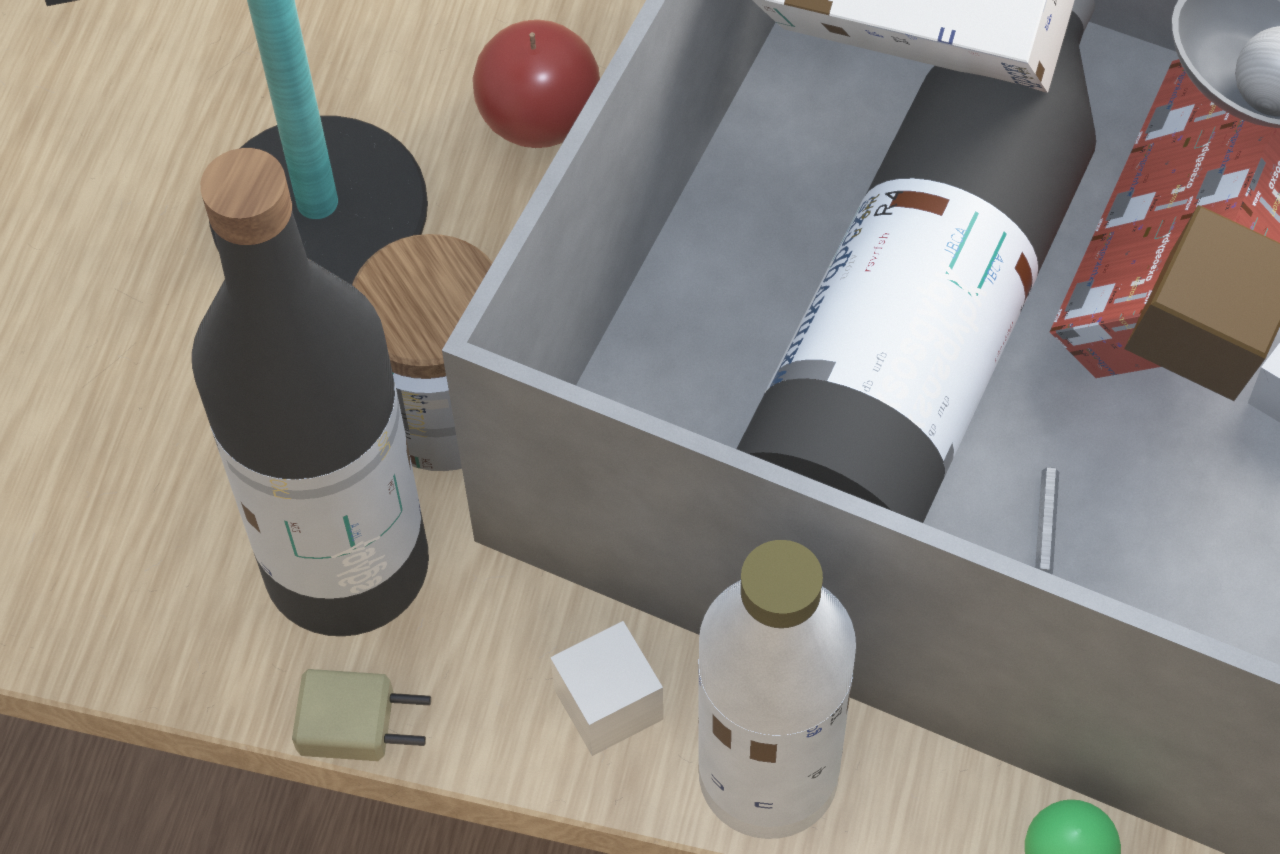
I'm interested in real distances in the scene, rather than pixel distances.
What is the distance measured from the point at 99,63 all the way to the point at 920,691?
540 millimetres

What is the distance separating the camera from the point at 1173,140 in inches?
47.44

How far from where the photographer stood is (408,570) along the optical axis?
112.2cm

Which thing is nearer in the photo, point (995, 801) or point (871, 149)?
point (995, 801)

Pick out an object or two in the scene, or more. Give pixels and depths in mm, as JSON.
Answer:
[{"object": "block", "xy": [607, 688], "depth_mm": 1086}]

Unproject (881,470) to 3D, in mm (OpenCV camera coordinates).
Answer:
(102, 18, 1079)

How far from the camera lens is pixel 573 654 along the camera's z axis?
3.589ft

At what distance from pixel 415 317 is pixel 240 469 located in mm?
125

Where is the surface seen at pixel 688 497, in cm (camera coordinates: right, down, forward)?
(2.0, 2.8, 102.5)

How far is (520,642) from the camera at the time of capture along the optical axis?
3.728 feet

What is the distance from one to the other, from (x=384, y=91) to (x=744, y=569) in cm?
44.8

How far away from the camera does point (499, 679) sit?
1.13 m

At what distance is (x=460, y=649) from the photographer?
1.14 meters

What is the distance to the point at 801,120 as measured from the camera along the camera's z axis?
4.163 feet

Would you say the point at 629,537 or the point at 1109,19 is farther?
the point at 1109,19

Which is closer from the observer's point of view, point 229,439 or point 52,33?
point 229,439

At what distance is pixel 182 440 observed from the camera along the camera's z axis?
3.904ft

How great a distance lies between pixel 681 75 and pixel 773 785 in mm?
336
